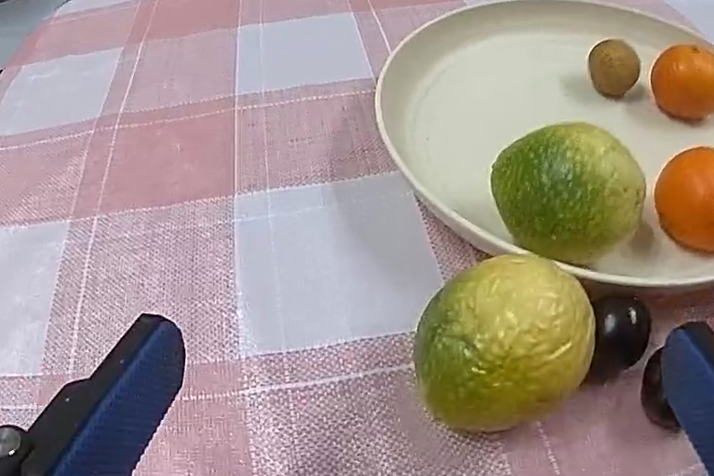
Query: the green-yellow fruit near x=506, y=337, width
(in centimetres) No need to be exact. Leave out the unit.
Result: 5
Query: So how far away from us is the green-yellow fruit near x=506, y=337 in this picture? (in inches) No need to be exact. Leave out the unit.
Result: 5
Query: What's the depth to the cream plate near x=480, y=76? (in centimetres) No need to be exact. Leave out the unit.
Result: 28
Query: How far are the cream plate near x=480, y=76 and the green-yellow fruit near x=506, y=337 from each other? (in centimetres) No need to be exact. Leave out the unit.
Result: 17
